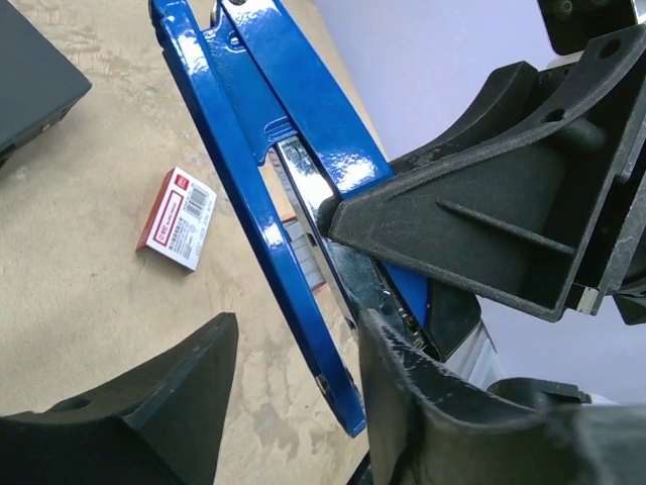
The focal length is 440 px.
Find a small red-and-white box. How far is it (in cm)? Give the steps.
Location: (181, 212)
Edges: (153, 206), (207, 227)
Size in the image = √((207 - 153)² + (227 - 206)²) = 58 px
True size ≈ 3.9 cm
Distance = focal length × true size / size in the image = 440 × 3.9 / 58 = 29.6 cm
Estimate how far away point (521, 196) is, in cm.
14.5
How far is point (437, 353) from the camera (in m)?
0.159
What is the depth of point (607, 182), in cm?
13.8
